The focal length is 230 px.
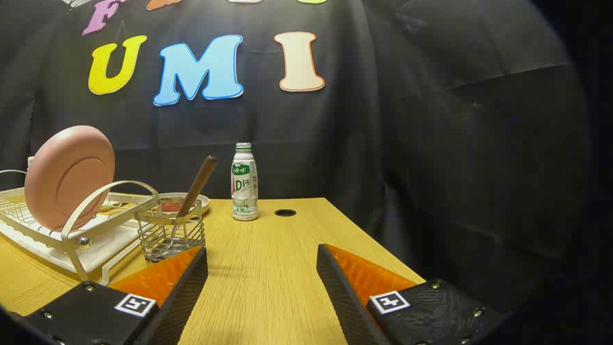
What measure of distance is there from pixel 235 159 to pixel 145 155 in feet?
1.465

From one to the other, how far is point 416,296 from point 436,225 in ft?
1.871

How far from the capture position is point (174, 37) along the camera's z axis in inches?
24.06

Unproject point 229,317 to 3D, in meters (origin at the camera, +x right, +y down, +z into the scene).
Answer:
(-0.064, 0.163, 0.167)

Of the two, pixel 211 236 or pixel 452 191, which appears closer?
pixel 211 236

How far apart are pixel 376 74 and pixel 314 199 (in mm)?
555

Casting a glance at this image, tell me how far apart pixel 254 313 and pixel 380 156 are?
0.712m

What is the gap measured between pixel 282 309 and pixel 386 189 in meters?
0.657

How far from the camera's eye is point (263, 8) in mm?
656

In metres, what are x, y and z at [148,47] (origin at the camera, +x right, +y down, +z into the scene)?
(-0.597, -0.572, 0.594)

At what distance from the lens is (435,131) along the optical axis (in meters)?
0.536

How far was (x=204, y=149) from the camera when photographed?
27.12 inches

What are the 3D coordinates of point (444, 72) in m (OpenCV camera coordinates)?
(0.386, -0.286, 0.463)

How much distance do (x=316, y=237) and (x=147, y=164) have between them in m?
0.651

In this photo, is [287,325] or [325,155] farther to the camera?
[325,155]

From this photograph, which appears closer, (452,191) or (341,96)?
(452,191)

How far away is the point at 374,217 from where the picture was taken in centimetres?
80.4

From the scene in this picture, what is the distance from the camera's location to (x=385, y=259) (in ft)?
0.975

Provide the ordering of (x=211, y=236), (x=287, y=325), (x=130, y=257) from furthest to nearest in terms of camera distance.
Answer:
(x=211, y=236) > (x=130, y=257) > (x=287, y=325)

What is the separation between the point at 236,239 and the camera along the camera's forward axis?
377 millimetres

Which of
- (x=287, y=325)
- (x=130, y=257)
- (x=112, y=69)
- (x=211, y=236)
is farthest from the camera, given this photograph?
(x=112, y=69)

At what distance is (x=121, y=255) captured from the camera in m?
0.214

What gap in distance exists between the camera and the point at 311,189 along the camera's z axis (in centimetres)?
76.2
